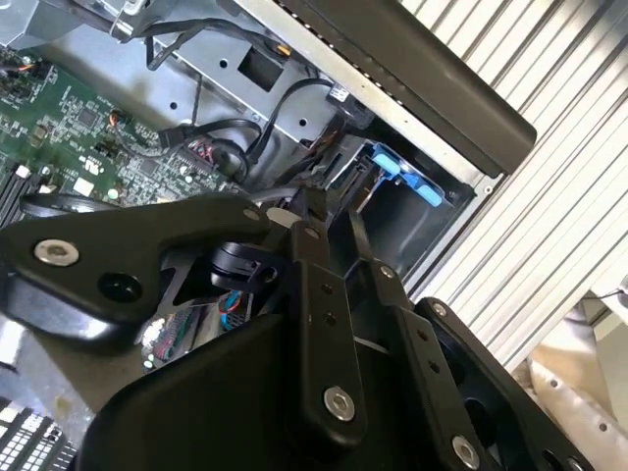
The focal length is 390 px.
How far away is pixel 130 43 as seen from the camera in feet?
1.017

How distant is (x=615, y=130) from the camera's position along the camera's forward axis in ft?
1.276

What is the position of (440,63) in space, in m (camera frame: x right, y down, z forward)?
(0.063, -0.085, 0.191)

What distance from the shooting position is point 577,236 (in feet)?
1.388

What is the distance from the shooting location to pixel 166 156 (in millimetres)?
327

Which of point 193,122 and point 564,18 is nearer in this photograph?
point 193,122

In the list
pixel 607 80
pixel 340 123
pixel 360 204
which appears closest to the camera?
pixel 360 204

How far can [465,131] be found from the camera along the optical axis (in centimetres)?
20.0

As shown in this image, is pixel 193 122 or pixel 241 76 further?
pixel 193 122

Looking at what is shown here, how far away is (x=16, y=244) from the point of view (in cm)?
6.3

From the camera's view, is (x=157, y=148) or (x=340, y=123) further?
(x=157, y=148)

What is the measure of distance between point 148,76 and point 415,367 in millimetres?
326

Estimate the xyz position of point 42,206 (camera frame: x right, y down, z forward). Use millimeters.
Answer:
(-141, -15, 200)

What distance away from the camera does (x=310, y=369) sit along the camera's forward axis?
0.221 ft

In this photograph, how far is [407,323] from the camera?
0.094 meters

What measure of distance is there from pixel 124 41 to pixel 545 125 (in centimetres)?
37.6

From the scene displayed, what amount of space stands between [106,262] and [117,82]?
1.002 feet

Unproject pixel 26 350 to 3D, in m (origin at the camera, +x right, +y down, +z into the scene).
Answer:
(-0.046, 0.019, 0.062)

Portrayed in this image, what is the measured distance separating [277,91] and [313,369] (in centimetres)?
21.7

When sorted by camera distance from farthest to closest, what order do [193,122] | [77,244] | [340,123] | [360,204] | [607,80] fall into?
[607,80]
[193,122]
[340,123]
[360,204]
[77,244]

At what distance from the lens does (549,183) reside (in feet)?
1.313

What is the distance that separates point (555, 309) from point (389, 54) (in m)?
0.407

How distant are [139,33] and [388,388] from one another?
211 mm
